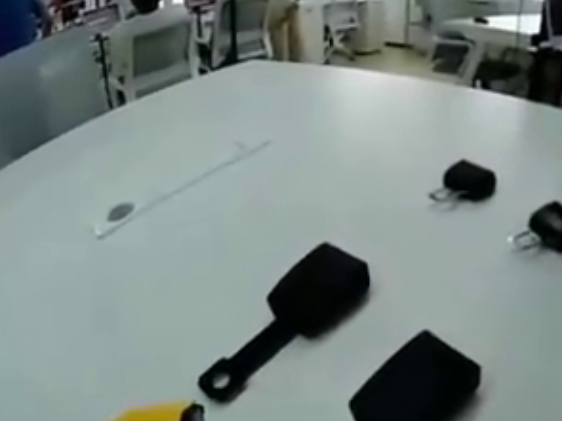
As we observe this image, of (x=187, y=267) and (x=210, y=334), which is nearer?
(x=210, y=334)

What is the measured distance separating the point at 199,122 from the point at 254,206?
352 mm

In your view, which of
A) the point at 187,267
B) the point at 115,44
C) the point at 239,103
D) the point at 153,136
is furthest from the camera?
the point at 115,44

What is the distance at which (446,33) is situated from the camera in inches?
80.69

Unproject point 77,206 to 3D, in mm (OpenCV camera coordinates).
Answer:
(-304, -6, 536)

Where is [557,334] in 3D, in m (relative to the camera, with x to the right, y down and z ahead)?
(0.195, 0.094, 0.233)

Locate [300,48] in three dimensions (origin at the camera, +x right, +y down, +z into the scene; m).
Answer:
(0.095, -1.354, 3.233)

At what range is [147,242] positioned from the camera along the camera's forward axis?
0.429 metres

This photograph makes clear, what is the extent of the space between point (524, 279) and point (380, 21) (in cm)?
490.1

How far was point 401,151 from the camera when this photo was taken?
1.709 feet

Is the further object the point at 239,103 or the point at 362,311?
the point at 239,103

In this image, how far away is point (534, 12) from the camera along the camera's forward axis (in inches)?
127.09

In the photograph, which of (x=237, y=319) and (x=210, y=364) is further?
(x=237, y=319)

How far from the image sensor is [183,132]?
70.8cm

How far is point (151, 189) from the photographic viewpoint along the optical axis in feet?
1.755

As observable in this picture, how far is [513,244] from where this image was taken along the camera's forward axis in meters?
0.326

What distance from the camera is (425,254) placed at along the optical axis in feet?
1.116

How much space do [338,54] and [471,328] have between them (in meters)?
4.618

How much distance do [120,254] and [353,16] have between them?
4608 mm

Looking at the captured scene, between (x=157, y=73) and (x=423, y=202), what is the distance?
6.884 feet

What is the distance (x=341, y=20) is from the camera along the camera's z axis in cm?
425.0

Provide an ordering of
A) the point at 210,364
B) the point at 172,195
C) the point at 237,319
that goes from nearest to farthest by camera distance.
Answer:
the point at 210,364, the point at 237,319, the point at 172,195

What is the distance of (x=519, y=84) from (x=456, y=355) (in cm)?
257.8
